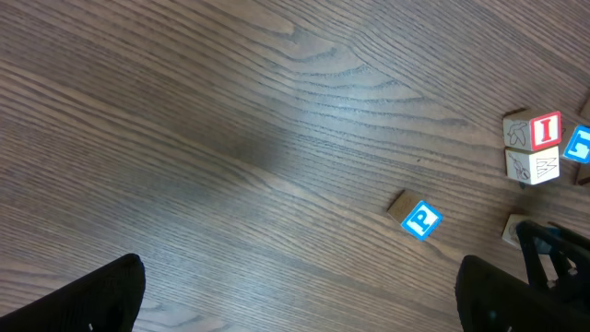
Looking at the image, is the cream-faced block @ (531, 166) situated on the gripper's left or right? Return JSON. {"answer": "right"}
how far ahead of the gripper tips is the cream-faced block @ (531, 166) along its axis
(Unit: cm) No need to be exact. Return JSON. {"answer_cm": 18}
